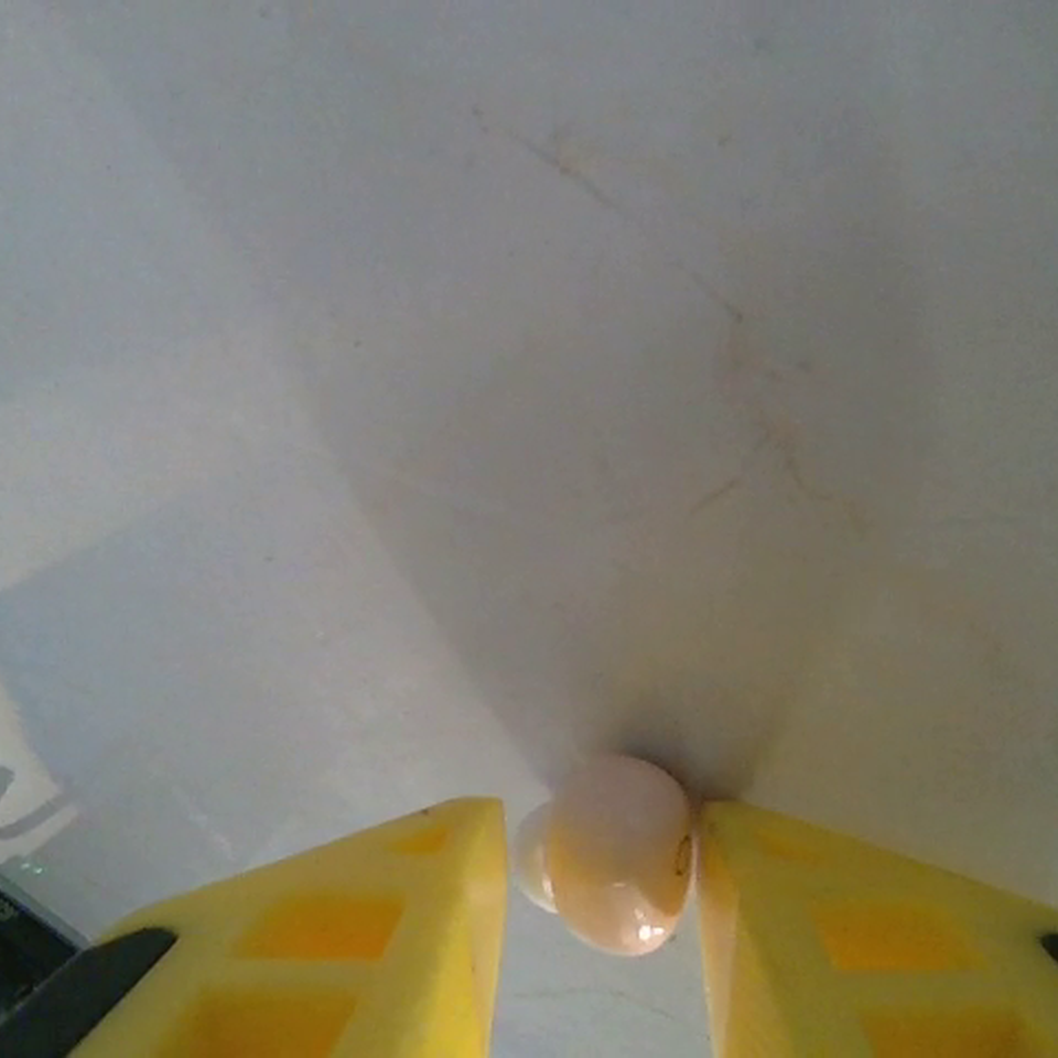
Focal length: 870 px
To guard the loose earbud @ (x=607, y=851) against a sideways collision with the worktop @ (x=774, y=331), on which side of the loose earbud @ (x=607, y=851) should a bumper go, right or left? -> Right
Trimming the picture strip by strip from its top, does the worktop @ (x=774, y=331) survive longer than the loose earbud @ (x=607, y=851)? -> No
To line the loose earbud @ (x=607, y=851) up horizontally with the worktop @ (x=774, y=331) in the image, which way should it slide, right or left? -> Right
